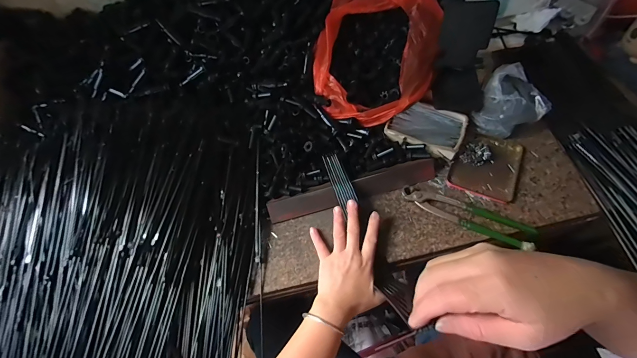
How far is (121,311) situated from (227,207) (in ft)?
0.637

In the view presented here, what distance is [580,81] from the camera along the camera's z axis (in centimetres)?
57.6

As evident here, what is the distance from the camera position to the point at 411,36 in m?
0.519

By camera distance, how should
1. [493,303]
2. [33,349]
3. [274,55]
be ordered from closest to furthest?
[493,303]
[33,349]
[274,55]

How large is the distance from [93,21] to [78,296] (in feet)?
1.974

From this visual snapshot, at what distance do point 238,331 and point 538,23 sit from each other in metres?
0.800

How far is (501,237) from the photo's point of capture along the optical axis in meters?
0.452

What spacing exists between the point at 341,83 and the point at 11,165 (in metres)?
0.570

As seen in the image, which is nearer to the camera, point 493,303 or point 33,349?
point 493,303

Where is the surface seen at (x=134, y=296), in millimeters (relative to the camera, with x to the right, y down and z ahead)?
(-251, 159, 412)

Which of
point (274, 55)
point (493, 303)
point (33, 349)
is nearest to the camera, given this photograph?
point (493, 303)

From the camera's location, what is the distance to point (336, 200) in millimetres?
495

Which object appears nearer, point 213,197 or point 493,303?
point 493,303

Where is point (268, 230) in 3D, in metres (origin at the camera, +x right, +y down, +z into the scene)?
(-0.083, 0.086, 0.504)

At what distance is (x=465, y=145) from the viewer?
52.4cm

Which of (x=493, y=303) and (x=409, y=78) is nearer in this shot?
(x=493, y=303)

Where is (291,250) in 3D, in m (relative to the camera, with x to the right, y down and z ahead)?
(-0.044, 0.115, 0.486)

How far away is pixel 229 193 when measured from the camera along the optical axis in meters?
0.494

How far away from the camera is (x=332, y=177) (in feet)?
1.661

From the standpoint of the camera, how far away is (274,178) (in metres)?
0.517

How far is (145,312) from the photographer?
1.332 feet

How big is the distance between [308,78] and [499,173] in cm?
37.4

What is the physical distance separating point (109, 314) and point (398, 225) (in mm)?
428
